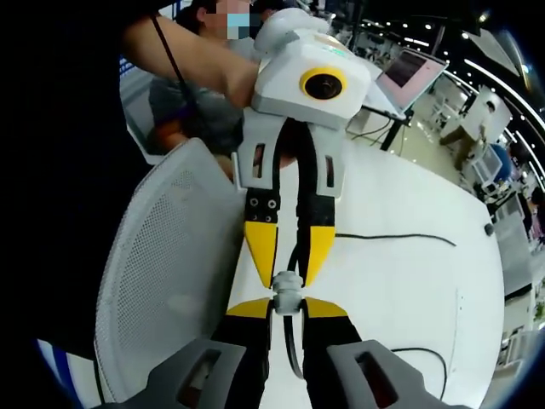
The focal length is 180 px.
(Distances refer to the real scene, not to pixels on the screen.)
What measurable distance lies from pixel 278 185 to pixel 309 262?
0.058 meters

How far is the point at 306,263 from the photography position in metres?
0.126

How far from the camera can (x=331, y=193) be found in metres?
0.128

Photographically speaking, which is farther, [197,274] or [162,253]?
[197,274]

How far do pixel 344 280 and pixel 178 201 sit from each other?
0.304 meters

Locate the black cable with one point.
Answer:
[291,345]

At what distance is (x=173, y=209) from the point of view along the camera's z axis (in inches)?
8.64

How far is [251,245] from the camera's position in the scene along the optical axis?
0.114m

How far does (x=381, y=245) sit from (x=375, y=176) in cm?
20.5

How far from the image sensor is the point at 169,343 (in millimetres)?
177

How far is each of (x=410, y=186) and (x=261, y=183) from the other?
533 mm

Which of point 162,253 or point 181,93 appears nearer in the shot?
point 162,253

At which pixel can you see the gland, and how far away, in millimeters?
[289,292], 112 millimeters

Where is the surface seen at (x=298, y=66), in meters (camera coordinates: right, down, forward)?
(0.010, -0.078, 0.073)

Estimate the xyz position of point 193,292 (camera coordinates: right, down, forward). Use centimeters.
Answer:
(-14.3, 13.4, 25.1)

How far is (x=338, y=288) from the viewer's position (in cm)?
28.8

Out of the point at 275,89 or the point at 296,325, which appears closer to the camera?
the point at 275,89

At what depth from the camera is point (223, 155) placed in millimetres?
661

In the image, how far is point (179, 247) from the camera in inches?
9.15
